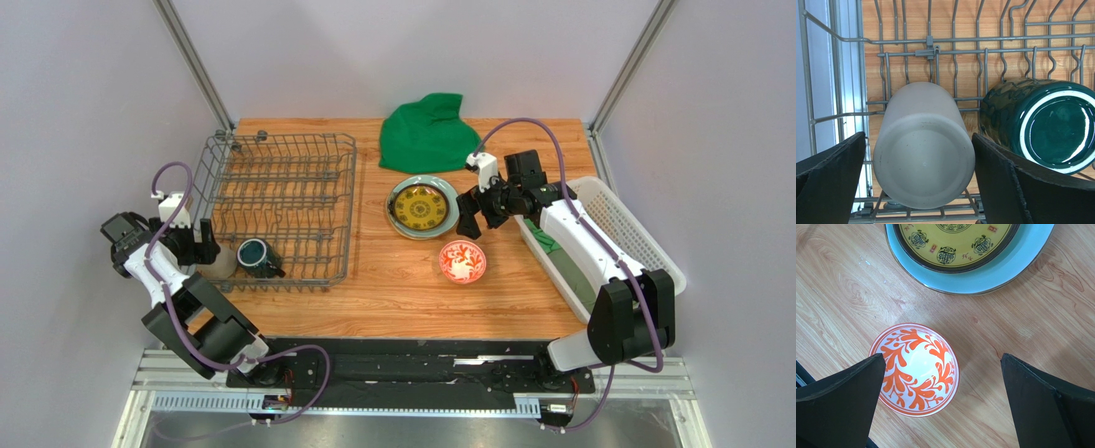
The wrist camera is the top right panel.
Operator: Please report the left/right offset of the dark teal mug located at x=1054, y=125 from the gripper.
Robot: 11 cm right
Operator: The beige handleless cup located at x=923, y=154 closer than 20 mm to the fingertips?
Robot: no
